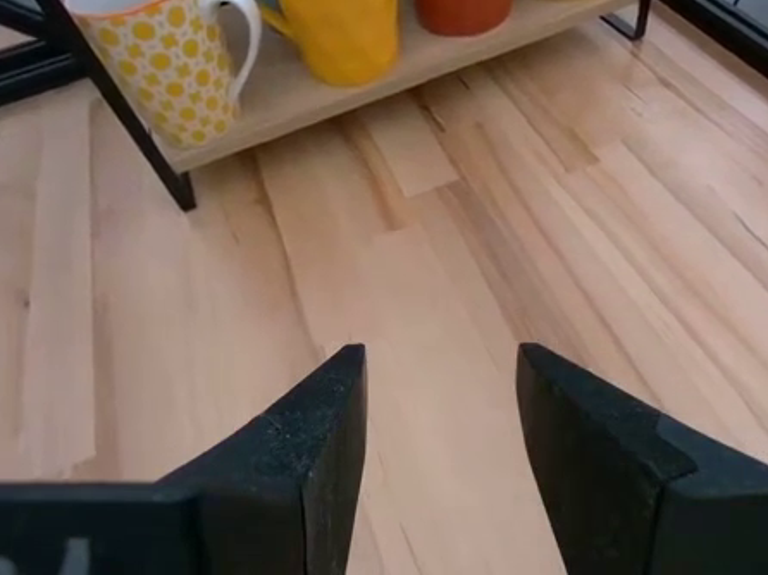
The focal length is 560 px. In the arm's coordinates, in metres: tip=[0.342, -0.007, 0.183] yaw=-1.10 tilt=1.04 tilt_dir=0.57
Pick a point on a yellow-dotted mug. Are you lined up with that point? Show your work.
Yellow-dotted mug: pixel (179, 47)
Spot straight below the gripper: (483, 566)
Gap right in the picture ≈ -0.152 m
Gap up in the picture ≈ 0.258 m
Picture right, in the arm's axes = (cos(yaw), sin(yaw)) = (cos(-1.10), sin(-1.10)) = (0.454, -0.891)
Picture up, in the arm's axes = (-sin(yaw), cos(yaw)) = (0.891, 0.454)
Move = gap right × picture right + gap up × picture up = -0.152 × (0.454, -0.891) + 0.258 × (0.891, 0.454) = (0.161, 0.253) m
Goal = tip + move = (0.342, -0.007) + (0.161, 0.253) = (0.503, 0.246) m
Distance to move = √(0.161² + 0.253²) = 0.300 m
Lined up (within 0.02 m)? 0.300 ≥ 0.02, so no
